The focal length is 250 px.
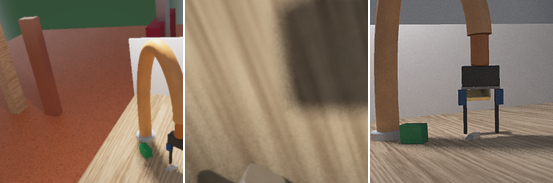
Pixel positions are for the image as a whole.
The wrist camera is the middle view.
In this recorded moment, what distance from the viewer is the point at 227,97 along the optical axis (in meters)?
0.089

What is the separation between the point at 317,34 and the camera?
3.19 inches

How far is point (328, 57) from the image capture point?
83 millimetres

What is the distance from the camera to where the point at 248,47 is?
0.084 meters

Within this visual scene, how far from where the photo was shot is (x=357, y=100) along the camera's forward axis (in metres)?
0.086

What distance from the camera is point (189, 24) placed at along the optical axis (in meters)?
0.083
